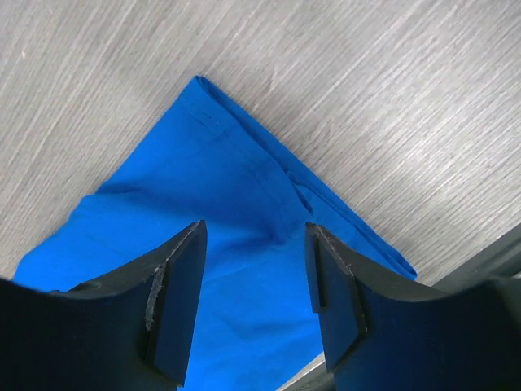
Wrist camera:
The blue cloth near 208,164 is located 8.8 centimeters from the end effector's fingertips.
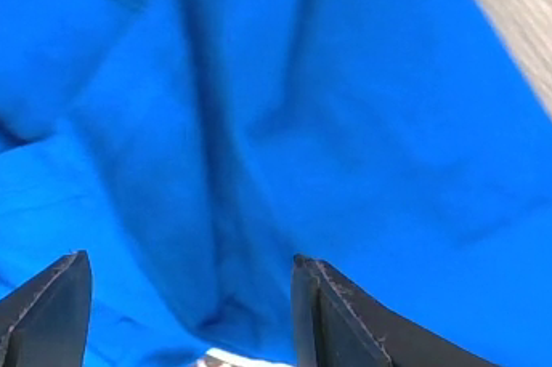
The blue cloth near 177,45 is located 6.8 centimeters from the end effector's fingertips.
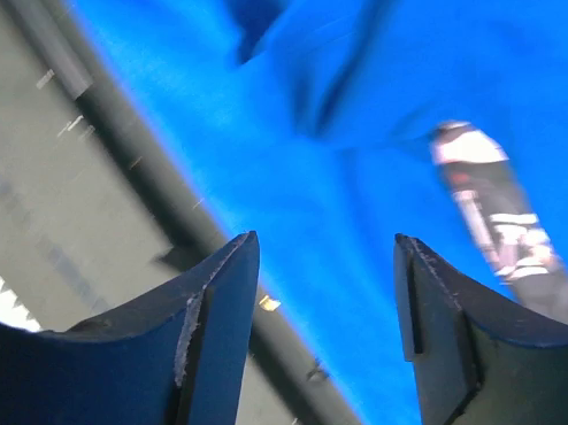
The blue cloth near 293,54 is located 7.7 centimeters from the end effector's fingertips.
